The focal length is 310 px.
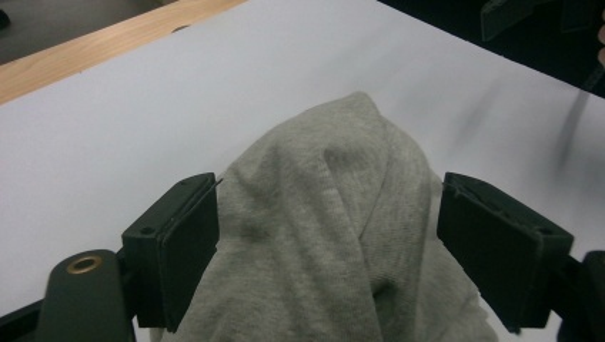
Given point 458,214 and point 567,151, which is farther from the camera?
point 567,151

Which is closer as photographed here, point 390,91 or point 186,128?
point 186,128

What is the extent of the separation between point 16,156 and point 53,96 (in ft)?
0.246

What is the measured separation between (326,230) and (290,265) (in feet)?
0.060

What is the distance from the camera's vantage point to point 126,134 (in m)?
0.281

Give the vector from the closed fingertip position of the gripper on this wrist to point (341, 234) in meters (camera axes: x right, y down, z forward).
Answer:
(0.002, 0.012, -0.019)

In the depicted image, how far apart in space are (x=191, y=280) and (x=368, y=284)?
5.0 centimetres

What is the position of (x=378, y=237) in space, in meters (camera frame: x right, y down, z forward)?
(0.024, 0.021, 0.098)

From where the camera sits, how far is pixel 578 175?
0.981 feet

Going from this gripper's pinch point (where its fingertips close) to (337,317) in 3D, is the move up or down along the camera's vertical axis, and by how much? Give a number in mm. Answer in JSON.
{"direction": "down", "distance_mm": 35}

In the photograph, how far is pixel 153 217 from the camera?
0.071 meters

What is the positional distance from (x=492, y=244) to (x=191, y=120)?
0.280 m

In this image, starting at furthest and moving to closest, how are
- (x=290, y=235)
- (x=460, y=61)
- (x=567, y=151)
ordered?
(x=460, y=61) → (x=567, y=151) → (x=290, y=235)

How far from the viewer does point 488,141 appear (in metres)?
0.317

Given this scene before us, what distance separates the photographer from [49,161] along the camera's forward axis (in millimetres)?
257

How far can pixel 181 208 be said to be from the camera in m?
0.076

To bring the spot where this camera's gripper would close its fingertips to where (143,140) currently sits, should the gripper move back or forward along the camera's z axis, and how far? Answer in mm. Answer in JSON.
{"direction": "forward", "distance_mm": 165}

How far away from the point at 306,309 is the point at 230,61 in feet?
1.063

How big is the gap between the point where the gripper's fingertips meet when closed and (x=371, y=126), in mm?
30

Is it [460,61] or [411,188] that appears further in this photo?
[460,61]

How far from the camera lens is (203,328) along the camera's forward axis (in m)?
0.115

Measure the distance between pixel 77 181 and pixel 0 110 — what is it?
12.2 cm

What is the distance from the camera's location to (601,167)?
308 mm

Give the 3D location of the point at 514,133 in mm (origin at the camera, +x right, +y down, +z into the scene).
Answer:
(226, -41, 328)

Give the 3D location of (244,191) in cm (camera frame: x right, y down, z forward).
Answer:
(-2.1, 0.7, 11.3)

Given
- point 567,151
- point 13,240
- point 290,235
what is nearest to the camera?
point 290,235

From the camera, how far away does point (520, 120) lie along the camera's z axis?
341mm
